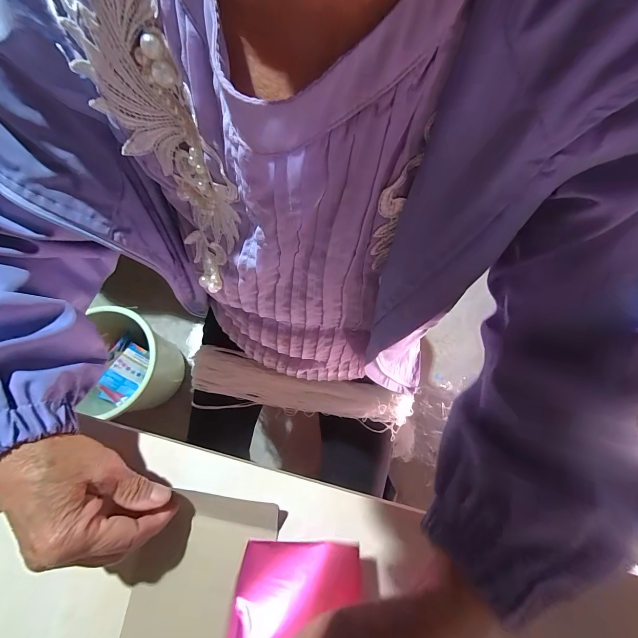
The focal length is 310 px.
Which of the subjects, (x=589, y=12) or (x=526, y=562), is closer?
(x=589, y=12)

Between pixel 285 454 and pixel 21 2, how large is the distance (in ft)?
3.458

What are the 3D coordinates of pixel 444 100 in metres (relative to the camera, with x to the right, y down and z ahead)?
(0.056, -0.098, 0.138)

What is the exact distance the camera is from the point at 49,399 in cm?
22.8

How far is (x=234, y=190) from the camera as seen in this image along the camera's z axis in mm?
205

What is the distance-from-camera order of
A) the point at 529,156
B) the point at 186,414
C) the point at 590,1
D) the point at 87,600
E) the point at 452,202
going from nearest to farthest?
1. the point at 590,1
2. the point at 529,156
3. the point at 452,202
4. the point at 87,600
5. the point at 186,414

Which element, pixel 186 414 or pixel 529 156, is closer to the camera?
pixel 529 156

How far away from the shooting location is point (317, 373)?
46.0cm

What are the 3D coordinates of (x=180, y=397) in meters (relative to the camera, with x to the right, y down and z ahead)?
(-0.499, 0.283, 1.118)

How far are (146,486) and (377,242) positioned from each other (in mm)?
260

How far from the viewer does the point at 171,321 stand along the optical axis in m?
1.179

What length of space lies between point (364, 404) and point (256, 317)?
258mm

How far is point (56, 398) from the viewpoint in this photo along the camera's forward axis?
0.234m

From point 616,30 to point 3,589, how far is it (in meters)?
0.531

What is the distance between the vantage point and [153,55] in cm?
15.6

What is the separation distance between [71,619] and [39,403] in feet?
0.646

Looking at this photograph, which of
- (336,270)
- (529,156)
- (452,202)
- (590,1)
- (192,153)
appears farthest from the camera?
(336,270)

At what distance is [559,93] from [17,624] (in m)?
0.511

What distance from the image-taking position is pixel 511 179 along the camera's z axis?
0.150 metres

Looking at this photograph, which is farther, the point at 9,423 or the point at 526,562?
the point at 9,423

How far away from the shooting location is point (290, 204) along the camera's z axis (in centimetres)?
17.8

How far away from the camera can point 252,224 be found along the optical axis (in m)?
0.217

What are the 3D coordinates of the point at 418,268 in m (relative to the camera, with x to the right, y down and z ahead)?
(0.061, -0.030, 0.188)
